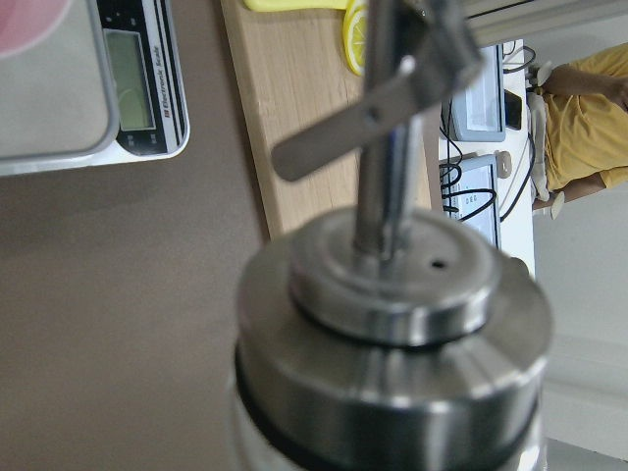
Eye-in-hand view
Depth estimate for pixel column 440, row 407, please. Give it in inches. Leave out the unit.
4.4
What's the distance from my viewpoint to pixel column 336, row 296 in inches? Leave out the unit.
5.0
What distance separates pixel column 539, row 341 from the camera in inches? Leave out the unit.
5.1
the camera and pixel column 206, row 445 more than 7 inches apart? True or false?
True.
In terms of depth, which comes first from the camera: pixel column 102, row 129 or pixel column 237, row 60?
pixel column 102, row 129
What is the direct line distance between pixel column 102, row 129 and pixel column 539, row 341 in inches? Leave out the unit.
8.5
How far apart, point to point, are pixel column 548, row 76 and pixel column 336, row 296 in inches? Leave out the unit.
71.7
